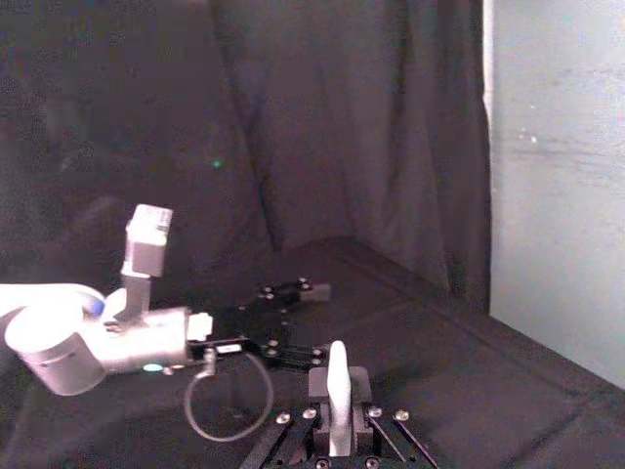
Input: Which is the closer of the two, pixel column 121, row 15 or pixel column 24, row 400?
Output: Checking pixel column 121, row 15 against pixel column 24, row 400, the one with less depth is pixel column 24, row 400.
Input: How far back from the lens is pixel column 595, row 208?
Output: The camera sees pixel column 595, row 208 at a depth of 26.0 inches.
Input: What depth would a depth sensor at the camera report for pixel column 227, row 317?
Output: The camera sees pixel column 227, row 317 at a depth of 15.8 inches.
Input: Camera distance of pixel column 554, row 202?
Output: From the lens, pixel column 554, row 202 is about 28.6 inches away.
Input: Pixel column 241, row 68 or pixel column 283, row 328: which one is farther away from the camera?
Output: Between pixel column 241, row 68 and pixel column 283, row 328, the object deeper in the scene is pixel column 241, row 68.
